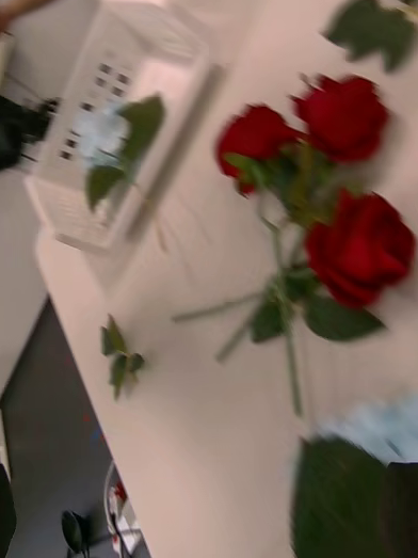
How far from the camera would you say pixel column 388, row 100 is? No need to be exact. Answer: ~39 cm
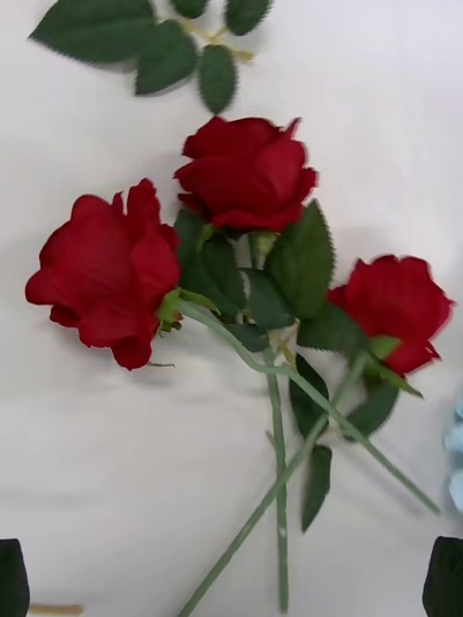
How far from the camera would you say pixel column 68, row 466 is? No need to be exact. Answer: ~25 cm
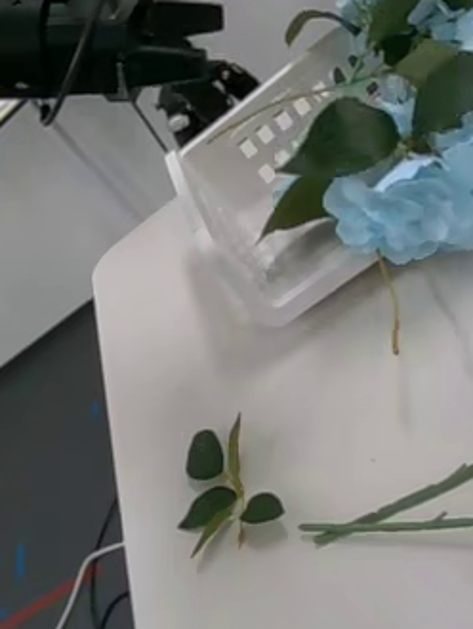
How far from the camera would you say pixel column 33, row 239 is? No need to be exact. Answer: ~259 cm
